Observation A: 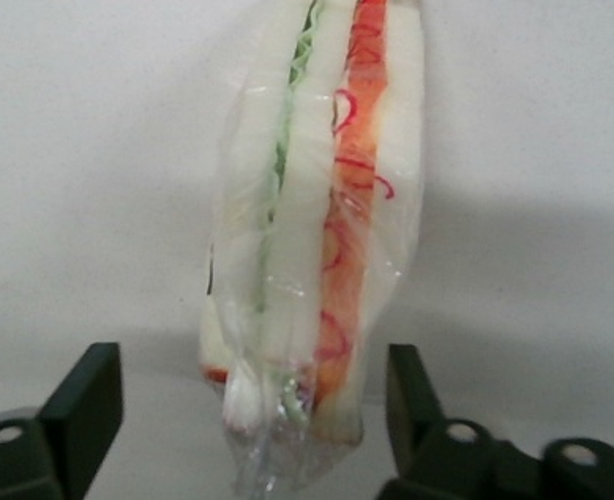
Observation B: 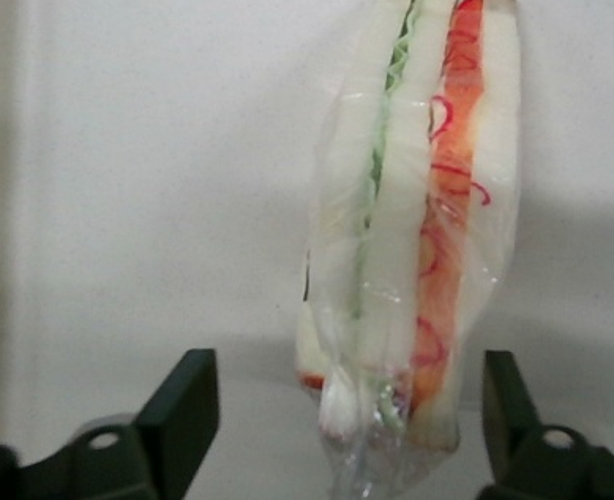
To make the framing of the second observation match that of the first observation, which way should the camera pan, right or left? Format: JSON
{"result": "right"}
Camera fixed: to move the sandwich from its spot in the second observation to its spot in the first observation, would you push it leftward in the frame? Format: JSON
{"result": "yes"}
